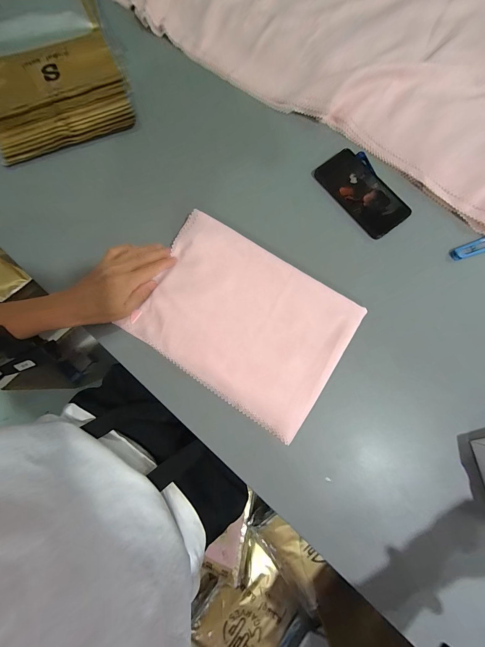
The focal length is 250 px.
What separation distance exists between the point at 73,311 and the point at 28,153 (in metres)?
0.341

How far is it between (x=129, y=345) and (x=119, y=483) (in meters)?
0.192

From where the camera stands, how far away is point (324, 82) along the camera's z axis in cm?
43.7

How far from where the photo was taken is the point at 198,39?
497mm

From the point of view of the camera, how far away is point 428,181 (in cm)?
43.0

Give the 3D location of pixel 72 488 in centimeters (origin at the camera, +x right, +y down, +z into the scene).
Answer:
(-20.6, 20.0, 30.1)

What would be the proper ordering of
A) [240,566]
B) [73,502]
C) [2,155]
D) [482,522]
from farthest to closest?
[240,566], [2,155], [482,522], [73,502]

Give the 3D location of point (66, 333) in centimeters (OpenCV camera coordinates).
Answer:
(-55.0, 3.1, 77.2)

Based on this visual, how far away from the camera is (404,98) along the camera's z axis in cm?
43.5

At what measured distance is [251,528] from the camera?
0.749 meters

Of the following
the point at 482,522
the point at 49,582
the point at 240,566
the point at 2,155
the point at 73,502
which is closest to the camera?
the point at 49,582

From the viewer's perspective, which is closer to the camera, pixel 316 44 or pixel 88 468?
pixel 88 468

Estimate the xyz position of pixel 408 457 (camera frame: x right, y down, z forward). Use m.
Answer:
(0.229, 0.185, 0.343)

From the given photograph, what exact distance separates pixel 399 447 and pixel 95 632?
1.240 ft

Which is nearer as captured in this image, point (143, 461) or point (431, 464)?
point (431, 464)

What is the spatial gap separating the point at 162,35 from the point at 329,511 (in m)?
0.906

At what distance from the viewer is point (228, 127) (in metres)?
0.493

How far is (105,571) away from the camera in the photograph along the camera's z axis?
24.6 cm

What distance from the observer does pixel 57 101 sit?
0.441 m

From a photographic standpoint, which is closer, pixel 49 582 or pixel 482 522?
pixel 49 582

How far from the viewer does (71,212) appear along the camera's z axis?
542mm

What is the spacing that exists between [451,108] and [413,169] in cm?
12.4

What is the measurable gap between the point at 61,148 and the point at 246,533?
1.071 m
